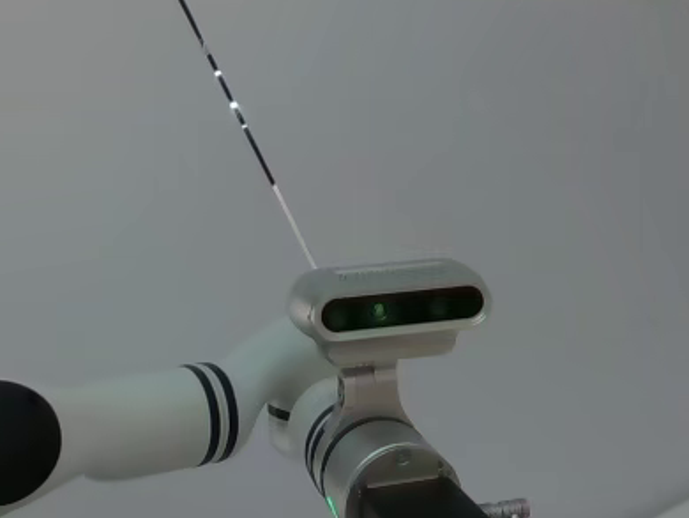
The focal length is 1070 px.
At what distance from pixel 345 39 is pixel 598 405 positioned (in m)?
0.385

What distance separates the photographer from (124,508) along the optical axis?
0.890 metres

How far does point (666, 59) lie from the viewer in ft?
3.101

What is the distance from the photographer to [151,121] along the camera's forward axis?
0.900 meters

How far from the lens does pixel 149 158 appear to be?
89.9 cm

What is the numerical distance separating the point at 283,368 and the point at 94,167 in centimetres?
35.5

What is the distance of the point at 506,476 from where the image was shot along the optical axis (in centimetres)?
92.2

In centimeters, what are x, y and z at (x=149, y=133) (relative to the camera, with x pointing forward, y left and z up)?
(90.0, 16.3, 10.5)

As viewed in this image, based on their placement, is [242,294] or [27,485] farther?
[242,294]

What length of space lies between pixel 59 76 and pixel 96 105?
0.038 m

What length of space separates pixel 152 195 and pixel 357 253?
0.180 metres

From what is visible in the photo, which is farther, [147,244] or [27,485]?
[147,244]

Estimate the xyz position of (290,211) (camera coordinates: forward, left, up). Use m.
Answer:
(0.914, 0.046, 0.041)

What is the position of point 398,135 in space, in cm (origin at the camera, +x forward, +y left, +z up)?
(92.6, -4.7, 10.7)

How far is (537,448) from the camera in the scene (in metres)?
0.924

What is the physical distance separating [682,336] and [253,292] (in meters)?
0.376

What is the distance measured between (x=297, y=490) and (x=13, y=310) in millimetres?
280

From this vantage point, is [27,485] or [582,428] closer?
[27,485]

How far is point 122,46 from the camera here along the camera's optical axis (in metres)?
0.901

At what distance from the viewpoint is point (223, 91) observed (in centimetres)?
90.8

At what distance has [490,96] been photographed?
933 mm
